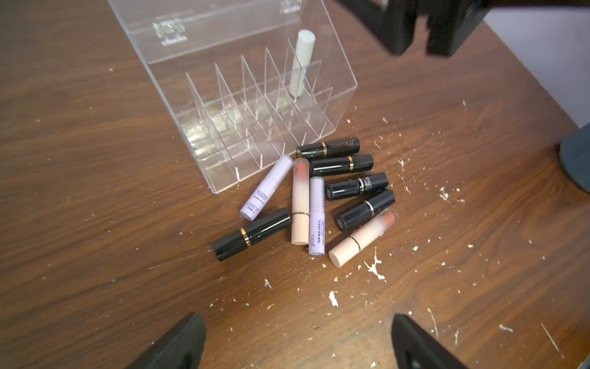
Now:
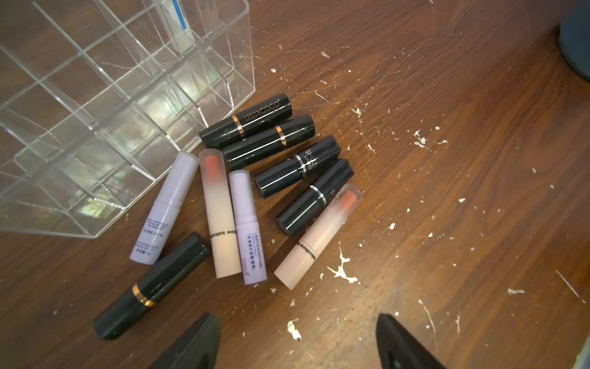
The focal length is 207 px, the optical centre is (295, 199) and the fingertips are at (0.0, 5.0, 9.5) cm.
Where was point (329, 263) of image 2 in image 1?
[366, 260]
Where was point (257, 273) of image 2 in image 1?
[320, 247]
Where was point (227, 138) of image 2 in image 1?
[315, 155]
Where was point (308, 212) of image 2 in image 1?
[360, 217]
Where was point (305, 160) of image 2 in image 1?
[364, 183]
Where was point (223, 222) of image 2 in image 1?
[303, 206]
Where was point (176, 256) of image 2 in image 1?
[271, 218]
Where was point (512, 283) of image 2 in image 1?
[503, 321]
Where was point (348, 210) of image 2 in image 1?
[387, 225]
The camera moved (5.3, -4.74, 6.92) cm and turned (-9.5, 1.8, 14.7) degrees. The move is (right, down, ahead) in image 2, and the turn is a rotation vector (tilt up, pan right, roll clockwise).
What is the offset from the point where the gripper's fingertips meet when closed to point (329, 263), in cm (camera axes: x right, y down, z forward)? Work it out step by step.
Same point in image 1: (366, 260)
Lens distortion: small
Without the rotation = (366, 260) rotated by (9.5, -1.8, -14.7) degrees = (365, 206)
Parallax in y = 206 - 263 = -57 px
Pixels from centre = 206 - 199 = 7 px
Depth = (focal length * move down - pixels from centre * move ahead) / parallax = (207 * (-4.74) - 7 * 6.92) / (-57) = (-981.18 - 48.44) / (-57) = -1029.62 / (-57) = 18.1 cm
Right of the camera ≈ 3.0 cm
Down from the camera ≈ 5.2 cm
Offset = (right, down, depth) - fingertips = (3.0, 5.2, 18.1) - (0.0, 5.0, 9.5) = (3.0, 0.2, 8.6) cm
Between the fingers? no
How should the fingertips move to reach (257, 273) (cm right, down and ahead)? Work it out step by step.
Same point in image 1: (320, 247)
Lens distortion: small
Without the rotation = (320, 247) rotated by (9.5, -1.8, -14.7) degrees = (320, 205)
Parallax in y = 205 - 273 = -68 px
Pixels from centre = 205 - 199 = 6 px
Depth = (focal length * move down - pixels from centre * move ahead) / parallax = (207 * (-4.74) - 6 * 6.92) / (-68) = (-981.18 - 41.52) / (-68) = -1022.7 / (-68) = 15.0 cm
Right of the camera ≈ -2.8 cm
Down from the camera ≈ 5.0 cm
Offset = (right, down, depth) - fingertips = (-2.8, 5.0, 15.0) - (0.0, 5.0, 9.5) = (-2.8, 0.0, 5.5) cm
Between the fingers? no
